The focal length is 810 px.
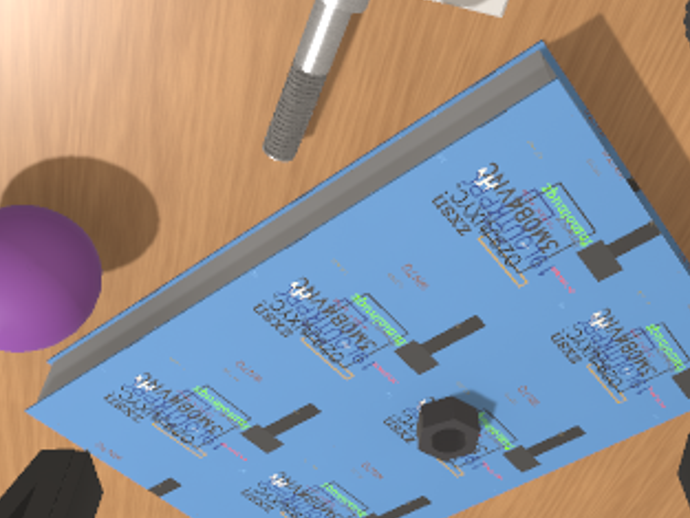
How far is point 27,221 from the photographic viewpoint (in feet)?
0.759

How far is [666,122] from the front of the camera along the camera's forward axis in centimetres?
22.9

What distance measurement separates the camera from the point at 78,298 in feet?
0.771

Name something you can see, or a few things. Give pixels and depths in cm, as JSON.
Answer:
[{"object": "nut", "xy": [444, 417], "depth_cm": 26.4}, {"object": "book", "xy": [397, 320], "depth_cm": 24.9}, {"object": "bolt", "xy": [314, 60], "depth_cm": 20.7}, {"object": "ball", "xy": [20, 278], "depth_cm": 22.4}]

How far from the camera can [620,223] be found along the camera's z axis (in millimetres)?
223

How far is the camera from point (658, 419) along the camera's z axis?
275 millimetres
